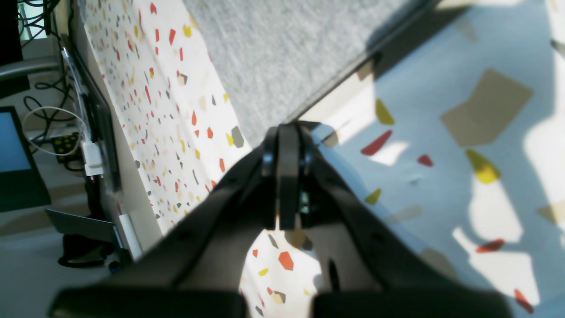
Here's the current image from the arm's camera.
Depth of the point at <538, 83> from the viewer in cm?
6

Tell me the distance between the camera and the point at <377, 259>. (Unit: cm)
6

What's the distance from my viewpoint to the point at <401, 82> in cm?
8

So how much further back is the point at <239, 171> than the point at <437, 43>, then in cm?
2

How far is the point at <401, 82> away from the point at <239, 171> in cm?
6

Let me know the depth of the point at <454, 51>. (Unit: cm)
7

